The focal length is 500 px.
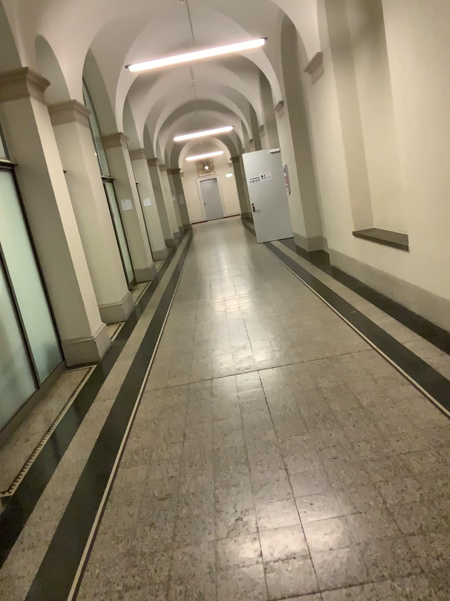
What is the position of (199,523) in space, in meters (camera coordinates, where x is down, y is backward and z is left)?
(1.11, -2.40, 0.12)

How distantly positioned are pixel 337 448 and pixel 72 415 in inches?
88.5

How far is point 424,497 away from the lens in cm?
227

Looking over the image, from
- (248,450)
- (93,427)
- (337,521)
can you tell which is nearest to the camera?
(337,521)

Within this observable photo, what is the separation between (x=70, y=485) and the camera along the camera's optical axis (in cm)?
297

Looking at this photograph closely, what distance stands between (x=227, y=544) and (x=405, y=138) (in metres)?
3.57

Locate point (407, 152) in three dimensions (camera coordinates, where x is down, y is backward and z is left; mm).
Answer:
(-1228, -4324, -1601)

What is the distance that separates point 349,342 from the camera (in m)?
4.48

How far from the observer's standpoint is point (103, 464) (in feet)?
10.3

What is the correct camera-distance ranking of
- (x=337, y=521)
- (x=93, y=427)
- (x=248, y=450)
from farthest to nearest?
(x=93, y=427) > (x=248, y=450) > (x=337, y=521)

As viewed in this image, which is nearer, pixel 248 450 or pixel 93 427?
pixel 248 450

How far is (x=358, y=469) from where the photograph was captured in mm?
2574

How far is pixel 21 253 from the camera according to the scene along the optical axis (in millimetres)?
4750

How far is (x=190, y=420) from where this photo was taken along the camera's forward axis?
11.6 ft

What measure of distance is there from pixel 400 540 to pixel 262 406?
1568 millimetres

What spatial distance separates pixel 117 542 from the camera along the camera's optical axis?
94.0 inches

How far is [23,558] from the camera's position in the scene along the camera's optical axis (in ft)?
7.81

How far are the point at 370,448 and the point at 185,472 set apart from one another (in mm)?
1059

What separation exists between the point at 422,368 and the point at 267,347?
59.6 inches

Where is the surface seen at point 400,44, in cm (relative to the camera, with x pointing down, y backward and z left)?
(-202, -403, -143)

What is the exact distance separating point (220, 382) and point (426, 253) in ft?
7.35
